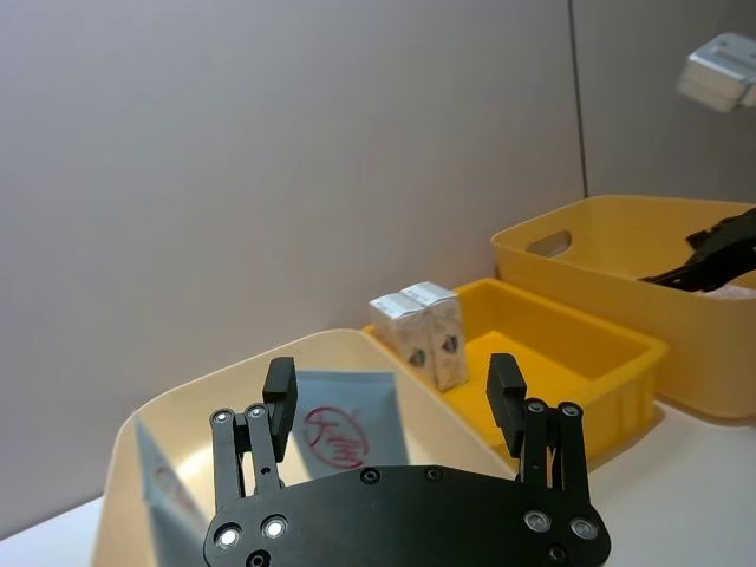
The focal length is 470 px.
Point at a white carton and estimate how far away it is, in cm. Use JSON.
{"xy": [440, 301], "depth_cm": 45.7}
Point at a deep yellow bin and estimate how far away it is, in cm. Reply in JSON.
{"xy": [581, 254], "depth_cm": 62.5}
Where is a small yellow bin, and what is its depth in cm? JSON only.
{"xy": [575, 357], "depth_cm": 45.5}
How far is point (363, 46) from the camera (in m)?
0.455
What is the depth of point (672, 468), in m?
0.342
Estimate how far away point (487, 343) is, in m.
0.556
